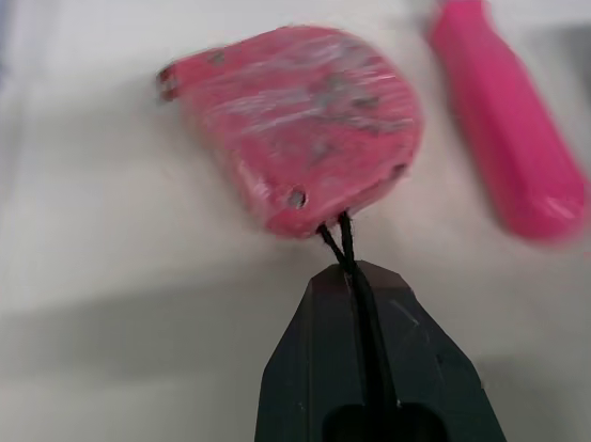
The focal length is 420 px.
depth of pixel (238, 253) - 4.1in
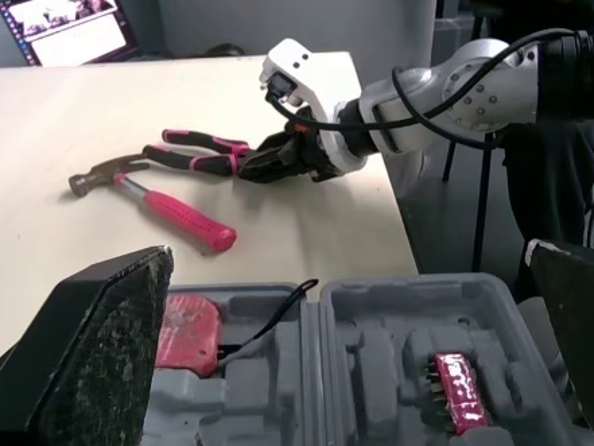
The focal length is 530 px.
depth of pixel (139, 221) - 17.1in
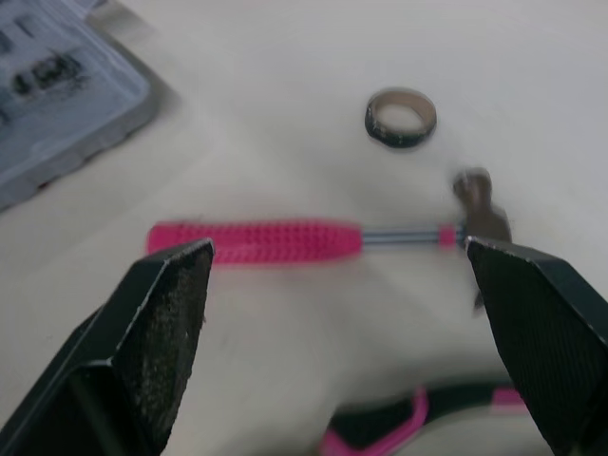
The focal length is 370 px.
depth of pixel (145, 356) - 2.4in
